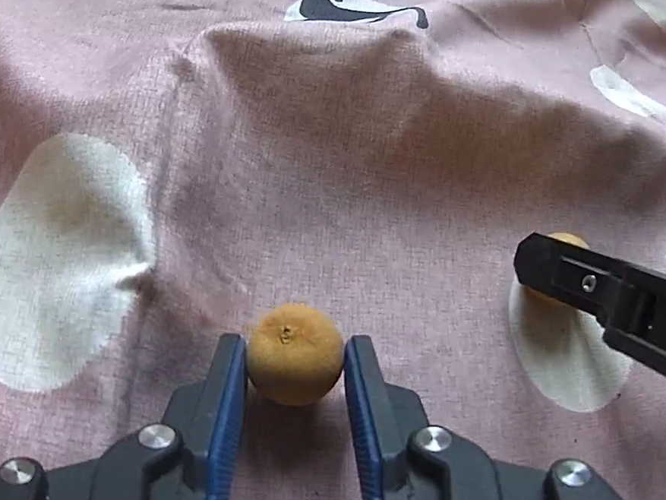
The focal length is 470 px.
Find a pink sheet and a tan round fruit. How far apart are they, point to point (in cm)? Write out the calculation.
Pink sheet: at (69, 121), depth ≈ 11.8 cm
Tan round fruit: at (297, 348), depth ≈ 11.1 cm
Difference in the image plane ≈ 8.8 cm
Depth difference = 11.8 - 11.1 = 0.7 cm
Total distance = √(difference in the image plane² + depth difference²) = √(8.8² + 0.7²) = 8.8 cm
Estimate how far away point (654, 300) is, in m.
0.099
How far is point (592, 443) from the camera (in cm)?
13.3
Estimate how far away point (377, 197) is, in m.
0.161
